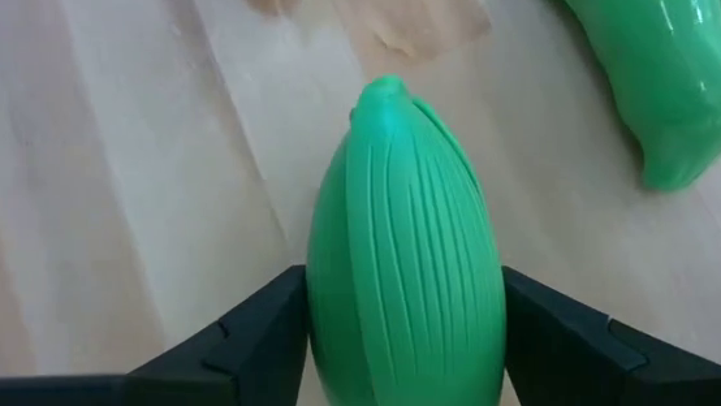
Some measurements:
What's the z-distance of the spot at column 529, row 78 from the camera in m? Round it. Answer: 0.13 m
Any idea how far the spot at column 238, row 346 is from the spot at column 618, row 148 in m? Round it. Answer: 0.12 m
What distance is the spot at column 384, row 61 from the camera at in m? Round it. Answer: 0.14 m
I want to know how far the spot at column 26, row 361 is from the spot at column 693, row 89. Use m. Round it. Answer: 0.20 m
